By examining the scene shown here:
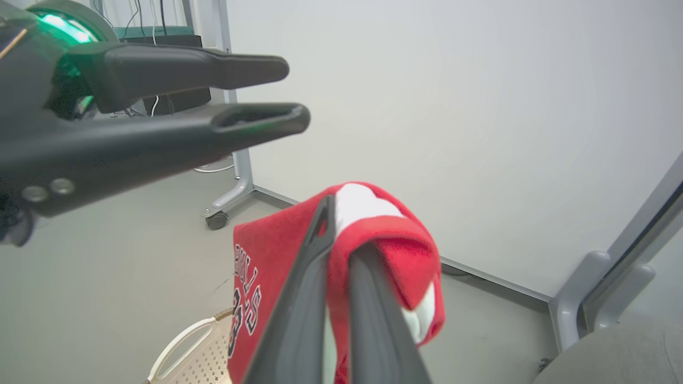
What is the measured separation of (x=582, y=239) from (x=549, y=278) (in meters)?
0.122

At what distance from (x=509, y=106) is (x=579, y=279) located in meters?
0.410

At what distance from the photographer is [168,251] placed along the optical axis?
2.447 feet

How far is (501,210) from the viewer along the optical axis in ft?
1.842

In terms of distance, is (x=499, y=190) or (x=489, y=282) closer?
(x=499, y=190)

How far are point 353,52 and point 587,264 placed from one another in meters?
0.665

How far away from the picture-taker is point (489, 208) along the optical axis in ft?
1.875

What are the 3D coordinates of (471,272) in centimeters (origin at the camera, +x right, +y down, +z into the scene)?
(34.2, 21.0, 66.6)

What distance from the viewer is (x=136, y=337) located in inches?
21.24

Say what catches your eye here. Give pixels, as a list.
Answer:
- jersey (390, 240)
- basket handle (181, 346)

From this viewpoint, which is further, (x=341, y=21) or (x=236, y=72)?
(x=341, y=21)

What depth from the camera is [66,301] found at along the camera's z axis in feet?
1.952

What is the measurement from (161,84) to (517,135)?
0.562 metres

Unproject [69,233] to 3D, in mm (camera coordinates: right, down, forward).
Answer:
(-846, 133, 779)

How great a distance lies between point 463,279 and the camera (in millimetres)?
728

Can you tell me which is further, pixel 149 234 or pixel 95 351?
pixel 149 234

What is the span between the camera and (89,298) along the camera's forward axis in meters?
0.607

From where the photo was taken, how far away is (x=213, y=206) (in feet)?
2.695
